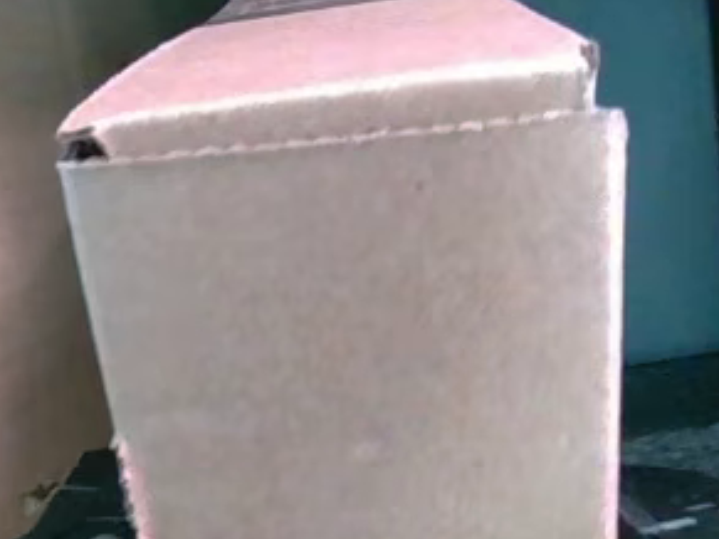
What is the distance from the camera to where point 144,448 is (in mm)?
115

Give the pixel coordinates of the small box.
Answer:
(359, 389)

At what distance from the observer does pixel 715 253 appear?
0.424 metres

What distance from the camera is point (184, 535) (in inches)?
4.65

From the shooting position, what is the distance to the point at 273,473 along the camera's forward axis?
0.381ft
